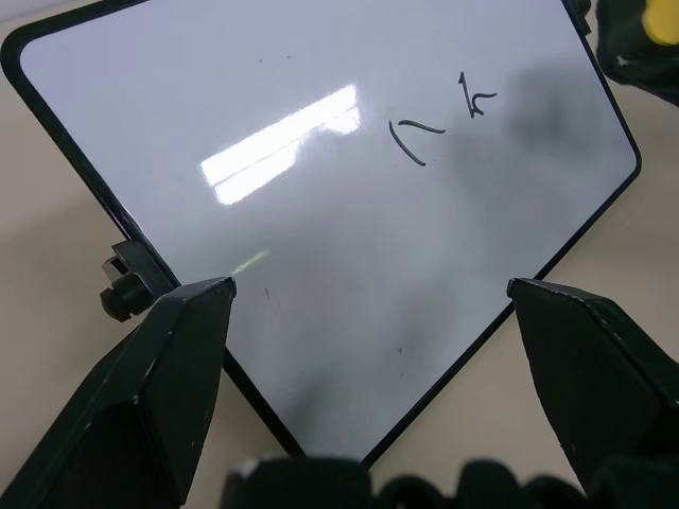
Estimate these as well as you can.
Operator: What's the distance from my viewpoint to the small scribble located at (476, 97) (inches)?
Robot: 7.8 in
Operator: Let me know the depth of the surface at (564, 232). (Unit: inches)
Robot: 8.9 in
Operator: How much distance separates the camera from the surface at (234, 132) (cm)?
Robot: 14.7 cm
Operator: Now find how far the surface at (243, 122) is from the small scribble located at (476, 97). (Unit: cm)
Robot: 11.5 cm
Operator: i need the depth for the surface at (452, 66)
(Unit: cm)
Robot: 19.3 cm
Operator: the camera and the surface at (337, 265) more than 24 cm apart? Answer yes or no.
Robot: no
